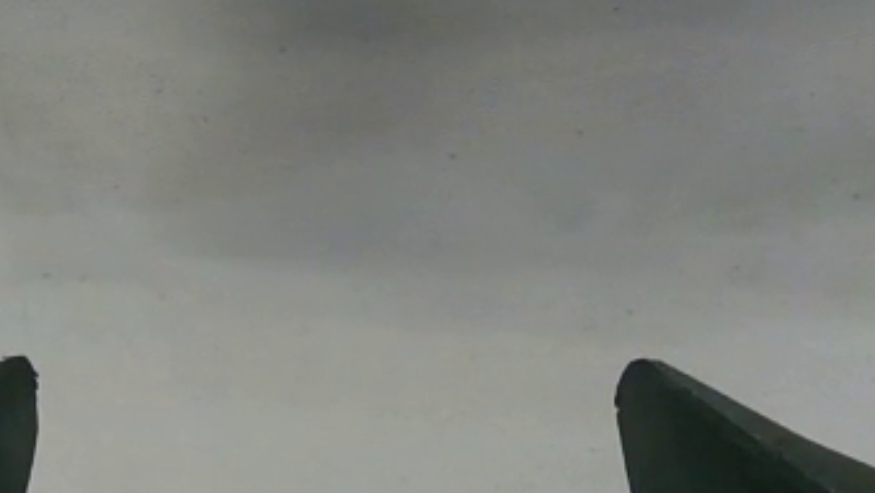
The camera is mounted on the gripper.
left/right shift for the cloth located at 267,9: left by 8 mm
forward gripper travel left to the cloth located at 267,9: 36 mm
